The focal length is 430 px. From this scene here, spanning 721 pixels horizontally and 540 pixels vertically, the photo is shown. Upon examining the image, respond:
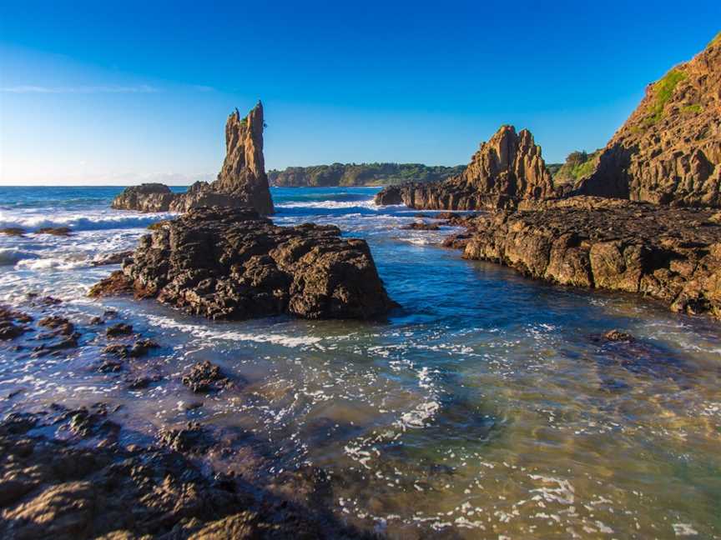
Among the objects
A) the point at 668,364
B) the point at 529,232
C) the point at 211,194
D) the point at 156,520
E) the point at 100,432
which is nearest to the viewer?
the point at 156,520

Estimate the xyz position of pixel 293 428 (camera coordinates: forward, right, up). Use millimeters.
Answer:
(8453, -1309, -3098)

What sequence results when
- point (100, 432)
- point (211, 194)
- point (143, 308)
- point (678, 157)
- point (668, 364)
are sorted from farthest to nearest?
point (211, 194), point (678, 157), point (143, 308), point (668, 364), point (100, 432)

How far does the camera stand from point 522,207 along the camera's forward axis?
6003cm

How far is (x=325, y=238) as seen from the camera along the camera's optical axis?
65.6ft

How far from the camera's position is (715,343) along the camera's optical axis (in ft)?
41.9

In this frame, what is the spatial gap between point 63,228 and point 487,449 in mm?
47610

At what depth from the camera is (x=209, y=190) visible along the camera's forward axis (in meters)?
73.6

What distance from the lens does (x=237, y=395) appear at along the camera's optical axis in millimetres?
9883

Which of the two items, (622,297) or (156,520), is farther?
(622,297)

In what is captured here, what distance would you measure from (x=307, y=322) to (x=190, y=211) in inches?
664

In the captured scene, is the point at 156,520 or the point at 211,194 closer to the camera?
the point at 156,520

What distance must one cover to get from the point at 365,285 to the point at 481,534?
10.9 metres

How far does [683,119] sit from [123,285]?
266ft

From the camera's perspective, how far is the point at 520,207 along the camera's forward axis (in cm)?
6041

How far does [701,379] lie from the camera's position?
10.4 m

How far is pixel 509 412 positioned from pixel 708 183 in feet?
185

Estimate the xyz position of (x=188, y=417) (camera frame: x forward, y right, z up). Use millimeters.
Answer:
(8906, -3538, -3041)

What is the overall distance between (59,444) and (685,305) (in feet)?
63.2

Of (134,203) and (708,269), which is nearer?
(708,269)

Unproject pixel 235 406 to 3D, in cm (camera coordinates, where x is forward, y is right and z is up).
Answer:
(938, -270, -295)

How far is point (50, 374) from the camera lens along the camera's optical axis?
36.1ft

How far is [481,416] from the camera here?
8938 millimetres
